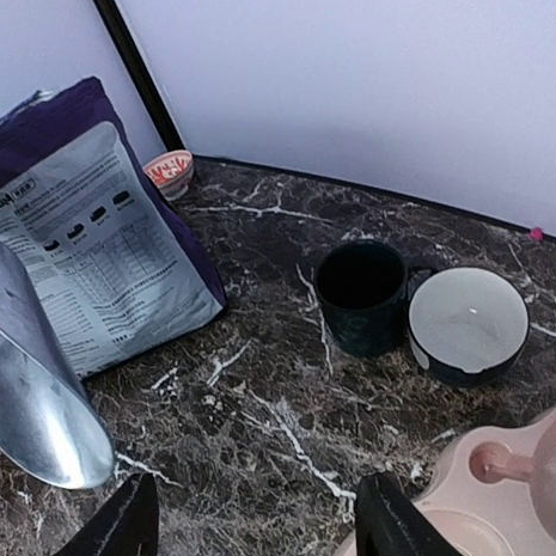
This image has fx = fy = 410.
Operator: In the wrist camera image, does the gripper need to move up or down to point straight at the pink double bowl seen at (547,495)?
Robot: down
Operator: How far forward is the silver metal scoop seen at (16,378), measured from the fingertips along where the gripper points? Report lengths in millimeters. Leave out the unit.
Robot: 32
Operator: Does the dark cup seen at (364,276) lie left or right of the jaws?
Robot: right
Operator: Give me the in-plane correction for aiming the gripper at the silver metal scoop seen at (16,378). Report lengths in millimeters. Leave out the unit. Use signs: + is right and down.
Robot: [-81, -8]
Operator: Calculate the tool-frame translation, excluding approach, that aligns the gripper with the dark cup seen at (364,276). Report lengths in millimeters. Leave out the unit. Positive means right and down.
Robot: [111, 82]
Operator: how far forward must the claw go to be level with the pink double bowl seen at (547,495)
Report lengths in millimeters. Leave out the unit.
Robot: 85
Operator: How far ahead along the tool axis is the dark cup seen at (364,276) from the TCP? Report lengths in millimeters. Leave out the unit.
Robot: 317
